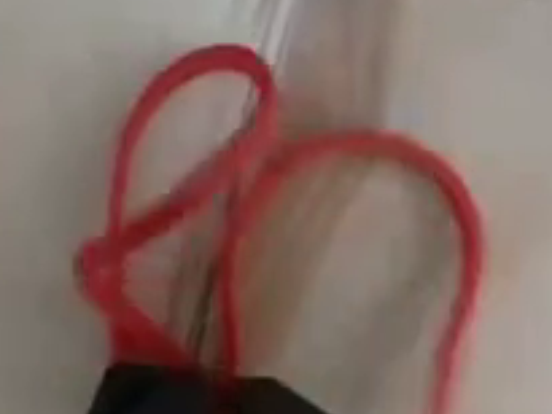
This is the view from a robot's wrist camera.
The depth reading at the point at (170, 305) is 88 mm.
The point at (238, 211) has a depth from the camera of 88 mm.
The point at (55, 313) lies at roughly 87 mm from the camera.
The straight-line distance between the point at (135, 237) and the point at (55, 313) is 11 mm.
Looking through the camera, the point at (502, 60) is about 90 mm away.
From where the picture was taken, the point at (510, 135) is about 90 mm away.
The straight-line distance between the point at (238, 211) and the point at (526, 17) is 33 mm.
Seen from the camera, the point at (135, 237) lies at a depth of 87 mm.
